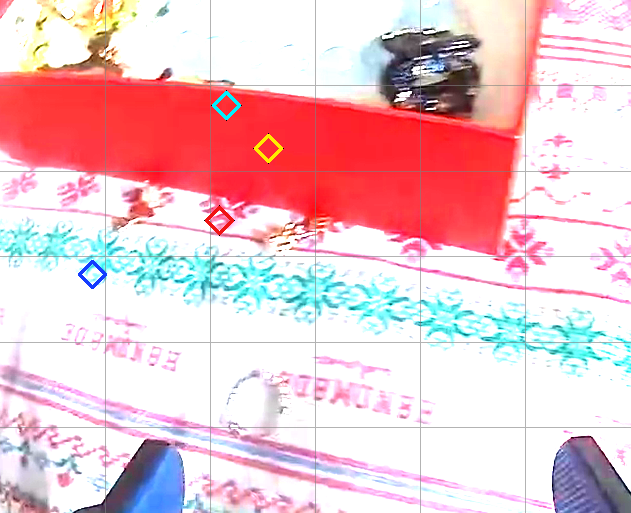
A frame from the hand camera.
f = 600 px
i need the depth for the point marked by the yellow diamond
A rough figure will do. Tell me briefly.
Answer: Estimated at 14 centimetres.
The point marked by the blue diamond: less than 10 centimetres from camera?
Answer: no
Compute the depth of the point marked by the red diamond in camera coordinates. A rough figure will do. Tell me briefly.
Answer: Depth: 18 centimetres.
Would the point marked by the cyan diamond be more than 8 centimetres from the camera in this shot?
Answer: yes
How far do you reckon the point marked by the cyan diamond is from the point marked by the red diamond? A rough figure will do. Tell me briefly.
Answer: It comes to 5 centimetres.
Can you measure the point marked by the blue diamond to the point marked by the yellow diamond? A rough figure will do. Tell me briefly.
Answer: About 7 centimetres, straight-line.
